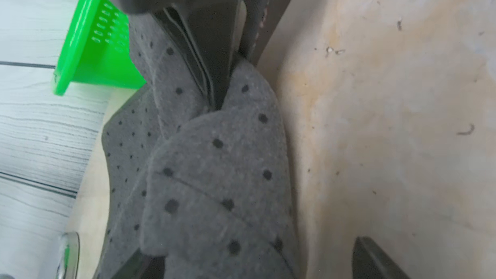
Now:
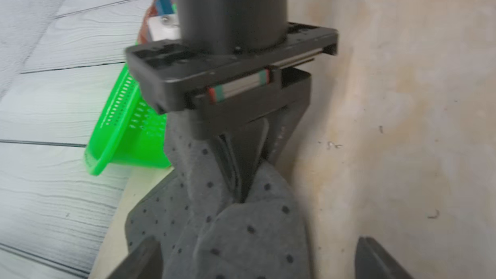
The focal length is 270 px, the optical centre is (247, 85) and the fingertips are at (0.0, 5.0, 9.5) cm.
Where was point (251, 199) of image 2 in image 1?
[225, 106]
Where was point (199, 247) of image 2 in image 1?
[152, 165]
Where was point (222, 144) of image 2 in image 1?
[179, 29]
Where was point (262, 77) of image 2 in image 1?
out of view
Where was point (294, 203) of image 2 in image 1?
[277, 113]
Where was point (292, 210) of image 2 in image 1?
[272, 118]
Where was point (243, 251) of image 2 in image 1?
[205, 170]
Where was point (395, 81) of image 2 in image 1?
out of view
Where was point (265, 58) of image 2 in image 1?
out of view
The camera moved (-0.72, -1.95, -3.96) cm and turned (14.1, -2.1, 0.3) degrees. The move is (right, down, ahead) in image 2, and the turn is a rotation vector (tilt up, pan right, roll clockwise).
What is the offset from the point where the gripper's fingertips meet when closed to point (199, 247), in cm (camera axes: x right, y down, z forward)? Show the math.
Same point in image 1: (152, 165)
Lens distortion: small
Without the rotation = (152, 165) rotated by (-14.1, 2.1, -0.3) degrees = (154, 244)
Shift in x = 154 − 199 = -45 px
Pixels from centre = 154 − 247 = -93 px
Depth = (focal length × move right − pixels from centre × move ahead) ÷ shift = (270 × (-0.72) − (-93) × (-3.96)) ÷ (-45) = (-194.4 − 368.28) ÷ (-45) = -562.68 ÷ (-45) = 12.5 cm
Right of the camera ≈ -2.2 cm
Down from the camera ≈ 7.0 cm
Offset = (right, down, depth) − fingertips = (-2.2, 7.0, 12.5) − (0.0, 5.0, 9.5) = (-2.2, 2.0, 3.0) cm
Would closing now pinch that exact spot? no
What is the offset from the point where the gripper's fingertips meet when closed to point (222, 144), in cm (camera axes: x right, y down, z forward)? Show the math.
Same point in image 1: (179, 29)
Lens distortion: small, but non-square pixels can throw off triangulation
Depth by eye ≈ 14.5 cm
Right of the camera ≈ -1.3 cm
Down from the camera ≈ 3.0 cm
Offset = (right, down, depth) − fingertips = (-1.3, 3.0, 14.5) − (0.0, 5.0, 9.5) = (-1.3, -2.0, 5.0) cm
Would closing now pinch that exact spot? no
